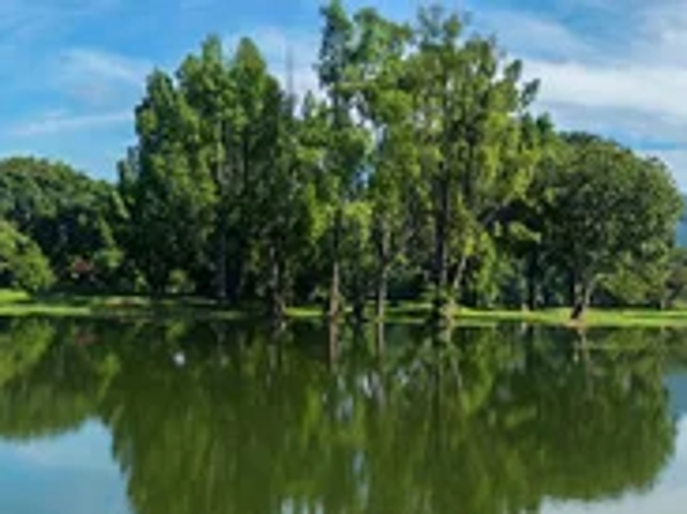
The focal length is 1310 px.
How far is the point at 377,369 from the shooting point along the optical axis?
36.3m

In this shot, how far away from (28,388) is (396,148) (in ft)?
93.1

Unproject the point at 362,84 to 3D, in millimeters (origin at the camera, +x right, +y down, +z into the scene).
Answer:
(735, -7455, 57162)

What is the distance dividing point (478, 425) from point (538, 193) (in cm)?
5172

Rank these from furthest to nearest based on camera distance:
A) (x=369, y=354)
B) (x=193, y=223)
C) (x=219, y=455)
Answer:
1. (x=193, y=223)
2. (x=369, y=354)
3. (x=219, y=455)

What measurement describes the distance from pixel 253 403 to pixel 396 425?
4.05 metres

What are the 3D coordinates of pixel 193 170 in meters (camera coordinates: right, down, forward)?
(-7.34, -4.21, 63.52)

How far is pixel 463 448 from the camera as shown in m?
21.0

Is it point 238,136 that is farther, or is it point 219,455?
point 238,136

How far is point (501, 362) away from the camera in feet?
133

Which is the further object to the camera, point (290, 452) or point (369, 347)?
point (369, 347)

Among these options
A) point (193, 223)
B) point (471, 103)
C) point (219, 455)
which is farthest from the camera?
point (193, 223)

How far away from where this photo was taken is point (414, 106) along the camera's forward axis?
56.8 meters

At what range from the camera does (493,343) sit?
50141 millimetres

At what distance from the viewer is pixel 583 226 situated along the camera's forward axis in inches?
2921

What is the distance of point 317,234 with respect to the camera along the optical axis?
2337 inches

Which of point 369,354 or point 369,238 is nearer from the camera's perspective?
point 369,354

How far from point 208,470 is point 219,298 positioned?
5805 centimetres

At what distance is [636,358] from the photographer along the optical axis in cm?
4310

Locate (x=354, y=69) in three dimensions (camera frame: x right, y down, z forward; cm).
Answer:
(42, -829, 5845)

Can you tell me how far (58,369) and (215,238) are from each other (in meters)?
37.7

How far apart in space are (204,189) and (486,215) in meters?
13.7

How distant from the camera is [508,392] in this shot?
1208 inches
